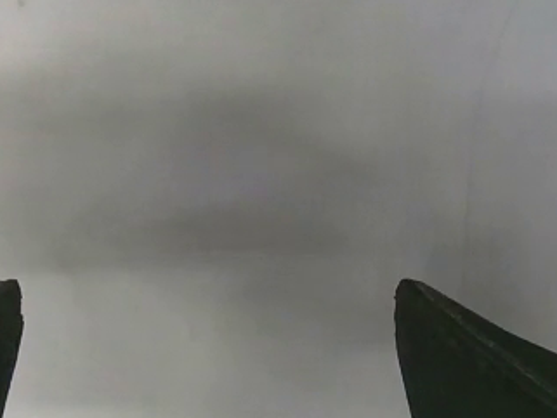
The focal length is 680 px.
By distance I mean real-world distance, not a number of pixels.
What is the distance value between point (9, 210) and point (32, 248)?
0.037 ft

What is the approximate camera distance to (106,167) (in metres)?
0.162

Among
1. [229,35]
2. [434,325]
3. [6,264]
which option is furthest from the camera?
[6,264]

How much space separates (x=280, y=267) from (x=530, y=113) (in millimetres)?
65

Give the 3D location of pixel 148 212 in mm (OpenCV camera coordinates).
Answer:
(-32, 1, 164)

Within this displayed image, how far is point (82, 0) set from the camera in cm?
15.0

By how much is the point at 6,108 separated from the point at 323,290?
88 mm

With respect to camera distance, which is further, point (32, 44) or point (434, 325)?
point (32, 44)

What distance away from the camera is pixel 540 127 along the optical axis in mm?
149

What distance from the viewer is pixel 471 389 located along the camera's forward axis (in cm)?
10.8

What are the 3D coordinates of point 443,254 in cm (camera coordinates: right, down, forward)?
(3.7, 1.0, 16.0)

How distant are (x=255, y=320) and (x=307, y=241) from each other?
0.081 ft

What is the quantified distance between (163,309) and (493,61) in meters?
0.096

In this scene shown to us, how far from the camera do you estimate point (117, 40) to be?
152 millimetres

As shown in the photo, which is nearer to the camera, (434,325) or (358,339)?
(434,325)

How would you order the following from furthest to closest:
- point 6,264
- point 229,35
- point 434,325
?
point 6,264, point 229,35, point 434,325

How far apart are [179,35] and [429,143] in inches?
2.36

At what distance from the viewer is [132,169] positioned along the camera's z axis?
0.529 feet

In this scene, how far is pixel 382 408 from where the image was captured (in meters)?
0.174

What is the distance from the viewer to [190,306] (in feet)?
0.561

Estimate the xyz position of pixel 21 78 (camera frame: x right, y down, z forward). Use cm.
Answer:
(-6.1, -3.1, 15.7)

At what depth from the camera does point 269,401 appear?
0.582 ft
